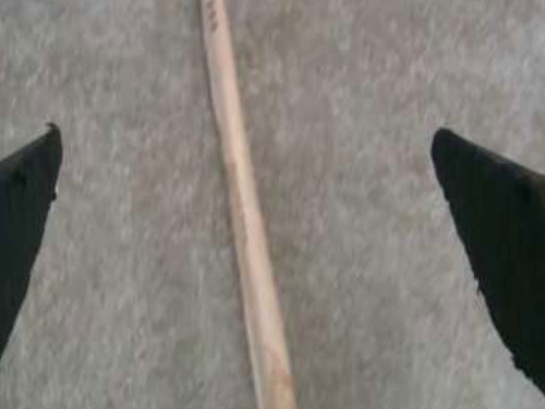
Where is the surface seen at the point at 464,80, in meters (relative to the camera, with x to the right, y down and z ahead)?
(0.123, -0.061, 0.333)

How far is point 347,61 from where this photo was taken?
0.323 meters

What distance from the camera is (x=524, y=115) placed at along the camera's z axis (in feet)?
1.085

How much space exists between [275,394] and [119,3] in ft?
0.685

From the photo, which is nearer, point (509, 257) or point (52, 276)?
point (509, 257)

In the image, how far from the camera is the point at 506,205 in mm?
109

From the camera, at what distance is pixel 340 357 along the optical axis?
0.870ft

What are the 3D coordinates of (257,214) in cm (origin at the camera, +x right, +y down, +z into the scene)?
(-1.0, 0.4, 27.0)

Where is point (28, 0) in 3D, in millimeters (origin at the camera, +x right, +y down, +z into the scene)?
(-162, -102, 299)

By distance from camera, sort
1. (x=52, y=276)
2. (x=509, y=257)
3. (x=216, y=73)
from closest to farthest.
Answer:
(x=509, y=257) → (x=52, y=276) → (x=216, y=73)

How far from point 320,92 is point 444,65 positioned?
8.7 cm

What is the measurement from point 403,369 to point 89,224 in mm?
177

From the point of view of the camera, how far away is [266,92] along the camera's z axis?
30.7 centimetres

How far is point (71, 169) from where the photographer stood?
0.267 metres

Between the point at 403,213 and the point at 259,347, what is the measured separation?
11.0 cm

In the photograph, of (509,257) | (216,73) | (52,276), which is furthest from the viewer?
(216,73)

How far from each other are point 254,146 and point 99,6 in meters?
0.126

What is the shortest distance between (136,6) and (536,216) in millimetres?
272

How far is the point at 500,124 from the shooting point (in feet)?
1.068

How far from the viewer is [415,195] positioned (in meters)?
0.305

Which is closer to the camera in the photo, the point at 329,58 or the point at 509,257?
the point at 509,257

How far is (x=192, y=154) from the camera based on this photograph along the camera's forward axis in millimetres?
284
